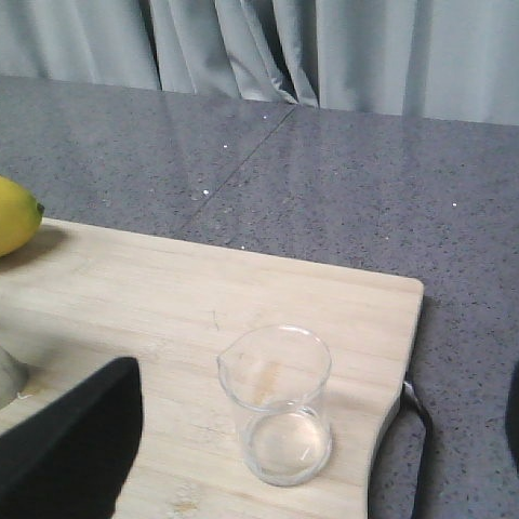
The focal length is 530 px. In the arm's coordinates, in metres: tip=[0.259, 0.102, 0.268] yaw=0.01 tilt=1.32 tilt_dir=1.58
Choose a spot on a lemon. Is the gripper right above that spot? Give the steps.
Lemon: pixel (13, 211)
Spot straight below the gripper: below the picture
Offset right in the picture ~ -0.220 m
Offset up in the picture ~ 0.244 m
Picture right, in the arm's axes = (cos(yaw), sin(yaw)) = (cos(0.01), sin(0.01)) = (1.000, 0.010)
Picture up, in the arm's axes = (-sin(yaw), cos(yaw)) = (-0.010, 1.000)
Move = offset right * picture right + offset up * picture up = -0.220 * (1.000, 0.010) + 0.244 * (-0.010, 1.000) = (-0.222, 0.242) m
Target = tip + move = (0.259, 0.102) + (-0.222, 0.242) = (0.037, 0.344) m
Distance to move = sqrt((-0.222)**2 + 0.242**2) = 0.328 m
Lined up (within 0.02 m)? 0.328 >= 0.02, so no
